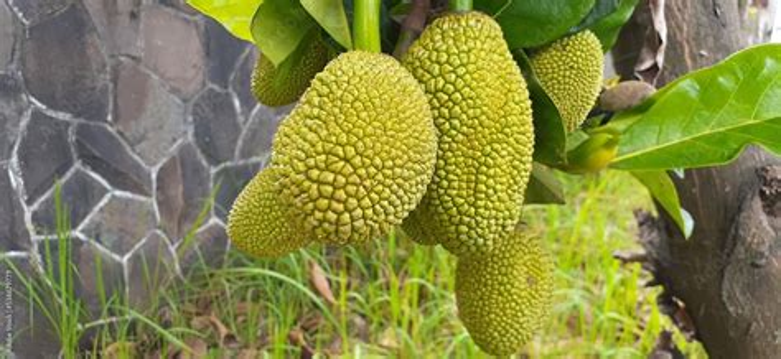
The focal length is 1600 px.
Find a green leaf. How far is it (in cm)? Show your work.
Location: (544, 119)
Edge pixels: (521, 50), (557, 165)
Size in pixels = √((557 − 521)² + (165 − 50)²) = 121 px
Real size ≈ 12.6 cm
Distance = focal length × real size ÷ size in pixels = 1600 × 12.6 ÷ 121 = 166.6 cm
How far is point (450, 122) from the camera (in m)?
1.516
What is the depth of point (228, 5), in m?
1.806
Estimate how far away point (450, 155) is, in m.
1.517
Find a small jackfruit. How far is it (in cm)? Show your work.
Location: (472, 134)
Edge pixels: (470, 12), (475, 251)
Size in pixels = √((475 − 470)² + (251 − 12)²) = 239 px
Real size ≈ 22.9 cm
Distance = focal length × real size ÷ size in pixels = 1600 × 22.9 ÷ 239 = 153.3 cm
